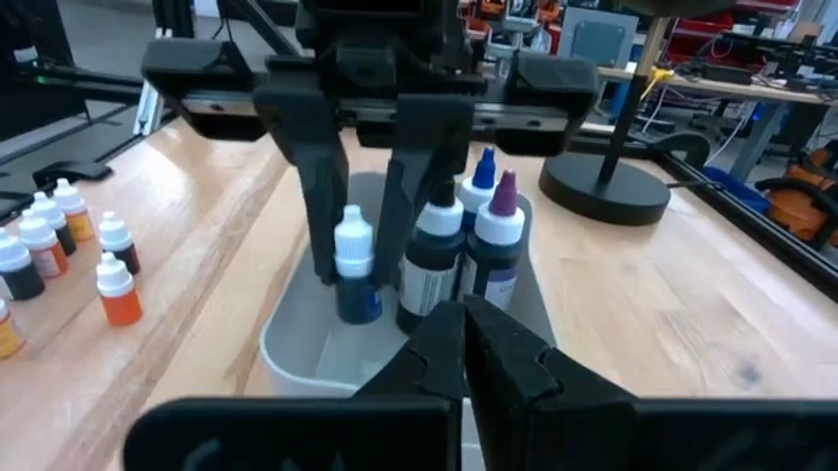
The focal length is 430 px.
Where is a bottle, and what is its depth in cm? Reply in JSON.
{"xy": [492, 242], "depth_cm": 24.3}
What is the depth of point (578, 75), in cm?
16.8
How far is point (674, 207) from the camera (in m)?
0.53
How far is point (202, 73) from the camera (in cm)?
17.5
